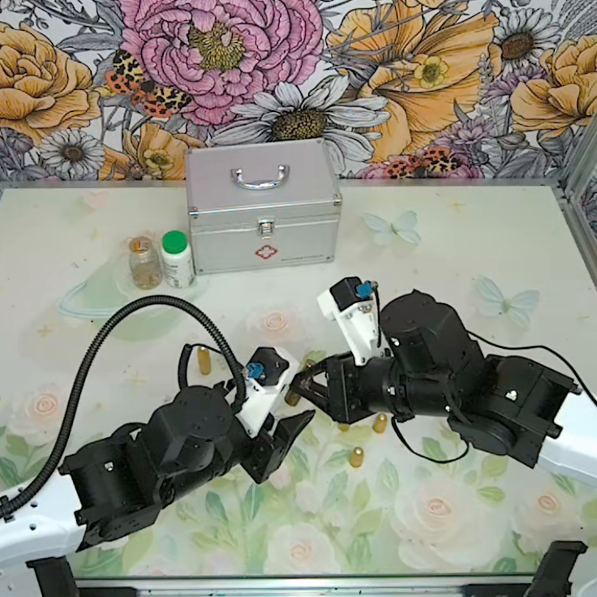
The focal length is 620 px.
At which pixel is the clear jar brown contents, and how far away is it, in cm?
(145, 268), 105.5 cm
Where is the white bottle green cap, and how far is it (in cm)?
(176, 245), 101.7 cm
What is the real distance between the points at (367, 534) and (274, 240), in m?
0.465
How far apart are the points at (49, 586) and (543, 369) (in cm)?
54.6
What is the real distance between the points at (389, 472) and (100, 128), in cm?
78.8
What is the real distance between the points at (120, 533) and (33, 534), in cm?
8.5
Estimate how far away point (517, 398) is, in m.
0.525
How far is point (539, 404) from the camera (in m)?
0.519
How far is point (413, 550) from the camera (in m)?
0.809
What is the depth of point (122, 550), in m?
0.809
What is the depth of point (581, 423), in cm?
50.0
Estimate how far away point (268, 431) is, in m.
0.669
